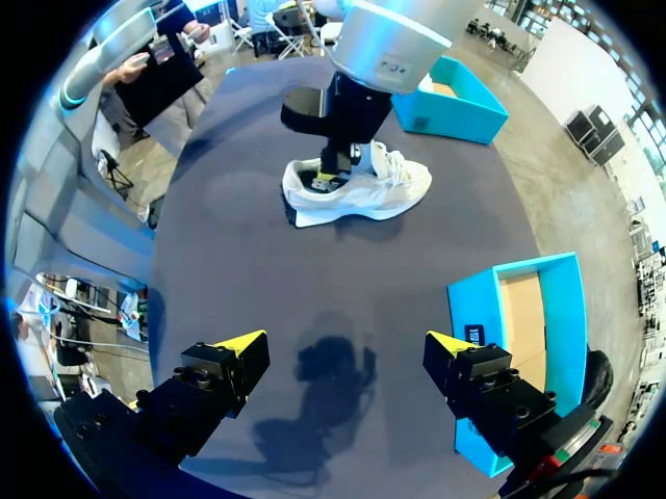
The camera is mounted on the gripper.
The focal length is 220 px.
Query: Distance of the spot at pixel <323, 322> relative to the shoe located at <384, 188> in millimetres?
Result: Between the shoe located at <384, 188> and the spot at pixel <323, 322>, the distance is 249 mm.
Query: Report the depth value at the shoe located at <384, 188>. [millimetres]
Result: The depth of the shoe located at <384, 188> is 357 mm.
Query: Could you estimate how far the spot at pixel <299, 90> is from the camera in millimetres?
Result: The spot at pixel <299, 90> is at a depth of 205 mm.
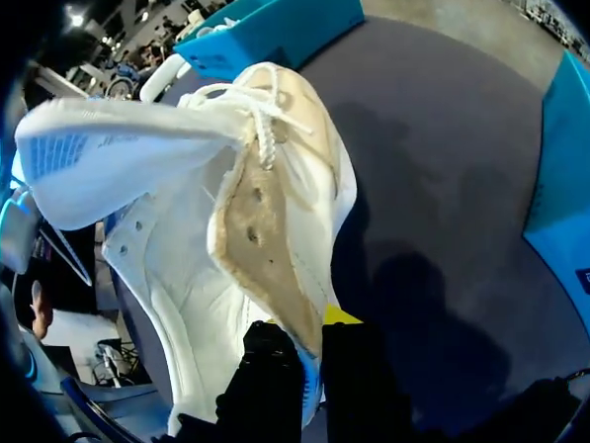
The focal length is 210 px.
Query: Distance of the spot at pixel <409, 145> relative to the spot at pixel <438, 281> in millimetres?
Result: Between the spot at pixel <438, 281> and the spot at pixel <409, 145>, the distance is 147 mm.
Query: Report the depth value at the spot at pixel <370, 294>. [millimetres]
Result: The depth of the spot at pixel <370, 294> is 180 mm.
Query: Could you estimate how far the spot at pixel <438, 281> is from the camera in millimetres?
Result: The spot at pixel <438, 281> is at a depth of 155 mm.
